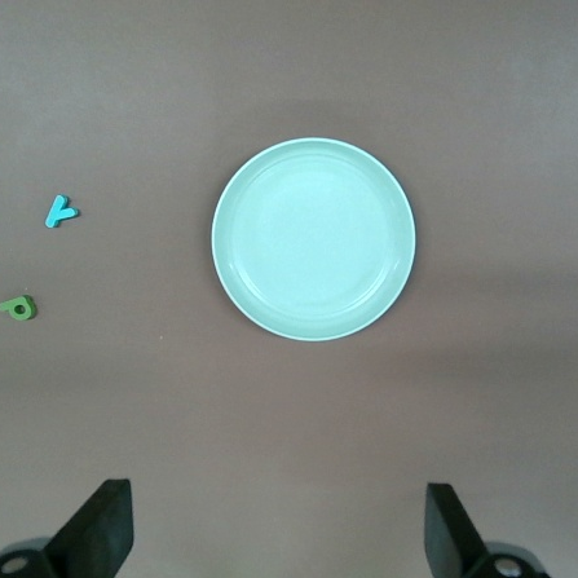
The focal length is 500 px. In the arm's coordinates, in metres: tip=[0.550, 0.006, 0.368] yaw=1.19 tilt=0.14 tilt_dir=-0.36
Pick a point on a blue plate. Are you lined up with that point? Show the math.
Blue plate: pixel (314, 238)
Going straight down, the gripper lands at: (300, 281)
Offset right in the picture ≈ 0.015 m
Offset up in the picture ≈ 0.044 m
Picture right, in the arm's axes = (cos(yaw), sin(yaw)) = (cos(1.19), sin(1.19)) = (0.372, 0.928)
Picture up, in the arm's axes = (-sin(yaw), cos(yaw)) = (-0.928, 0.372)
Move = offset right × picture right + offset up × picture up = 0.015 × (0.372, 0.928) + 0.044 × (-0.928, 0.372) = (-0.035, 0.030) m
Goal = tip + move = (0.550, 0.006) + (-0.035, 0.030) = (0.515, 0.036) m
Distance to move = √((-0.035)² + 0.030²) = 0.046 m
Lined up (within 0.02 m)? 0.046 ≥ 0.02, so no
